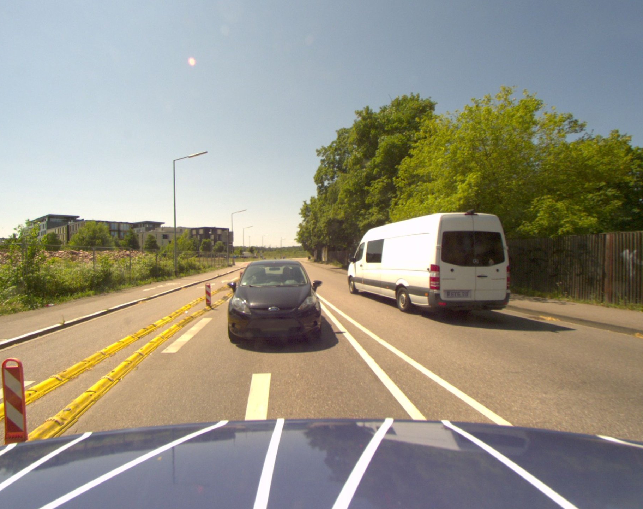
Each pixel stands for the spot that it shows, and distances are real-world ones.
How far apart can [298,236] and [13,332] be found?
5943 centimetres

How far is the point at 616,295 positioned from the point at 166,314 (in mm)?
12779

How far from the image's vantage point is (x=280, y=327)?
5303mm

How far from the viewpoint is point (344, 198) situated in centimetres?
2392

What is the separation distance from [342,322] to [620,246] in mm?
8071

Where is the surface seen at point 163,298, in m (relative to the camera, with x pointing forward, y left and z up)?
(12.87, 6.75, -1.86)

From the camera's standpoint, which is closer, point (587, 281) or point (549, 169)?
point (587, 281)

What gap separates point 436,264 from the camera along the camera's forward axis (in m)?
7.69

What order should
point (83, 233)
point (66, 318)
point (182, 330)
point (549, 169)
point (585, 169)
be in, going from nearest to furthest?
point (182, 330), point (66, 318), point (549, 169), point (585, 169), point (83, 233)

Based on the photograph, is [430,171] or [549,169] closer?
[549,169]

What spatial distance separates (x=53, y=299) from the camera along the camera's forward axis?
395 inches

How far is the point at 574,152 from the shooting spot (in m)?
12.2

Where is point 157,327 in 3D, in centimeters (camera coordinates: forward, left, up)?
(698, 382, -168)

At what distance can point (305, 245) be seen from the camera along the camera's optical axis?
66.9 m

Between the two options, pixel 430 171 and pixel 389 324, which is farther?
pixel 430 171

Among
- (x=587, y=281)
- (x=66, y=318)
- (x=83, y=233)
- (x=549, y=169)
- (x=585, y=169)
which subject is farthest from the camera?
(x=83, y=233)

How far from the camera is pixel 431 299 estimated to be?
776 centimetres

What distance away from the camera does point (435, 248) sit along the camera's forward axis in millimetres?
7808

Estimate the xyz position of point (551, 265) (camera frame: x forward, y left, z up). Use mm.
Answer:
(11998, -7645, -399)

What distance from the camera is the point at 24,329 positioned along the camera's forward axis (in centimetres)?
662

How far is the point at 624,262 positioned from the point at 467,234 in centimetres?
607

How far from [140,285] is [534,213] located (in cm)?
1801

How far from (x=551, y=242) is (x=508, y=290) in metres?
6.48
